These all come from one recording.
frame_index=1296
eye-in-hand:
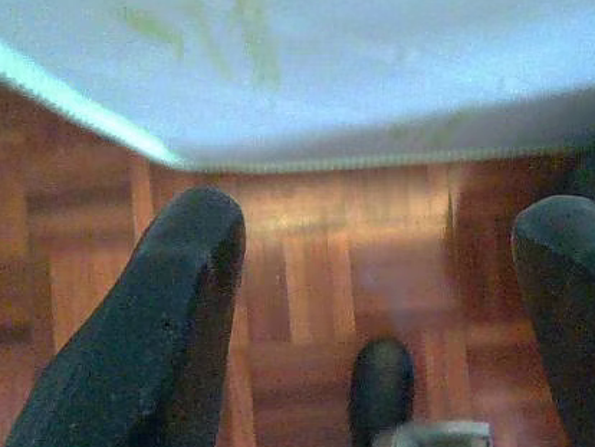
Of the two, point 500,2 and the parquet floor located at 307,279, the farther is the parquet floor located at 307,279.
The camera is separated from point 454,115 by 46.1 cm.
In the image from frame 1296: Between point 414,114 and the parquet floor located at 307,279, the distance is 27.3 cm.
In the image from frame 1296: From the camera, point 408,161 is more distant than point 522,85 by 26.7 cm.
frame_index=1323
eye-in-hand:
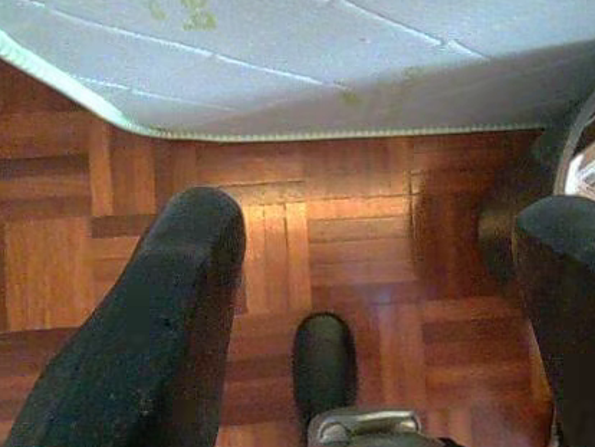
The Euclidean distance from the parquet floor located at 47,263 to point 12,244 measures 4.6 cm.
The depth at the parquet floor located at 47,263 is 67.4 cm.
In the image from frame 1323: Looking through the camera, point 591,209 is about 9.0 cm away.
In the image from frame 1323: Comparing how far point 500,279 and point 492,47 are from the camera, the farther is point 500,279.
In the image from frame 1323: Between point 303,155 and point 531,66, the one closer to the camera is point 531,66.
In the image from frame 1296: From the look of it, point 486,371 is 65.9 cm from the camera.
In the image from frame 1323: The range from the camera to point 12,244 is 67.7 cm.
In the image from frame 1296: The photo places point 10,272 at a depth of 67.3 cm.
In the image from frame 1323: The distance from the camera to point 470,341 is 66.1 cm.
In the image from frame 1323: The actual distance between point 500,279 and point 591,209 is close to 56.9 cm.
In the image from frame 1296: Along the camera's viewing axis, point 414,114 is 44.9 cm out.
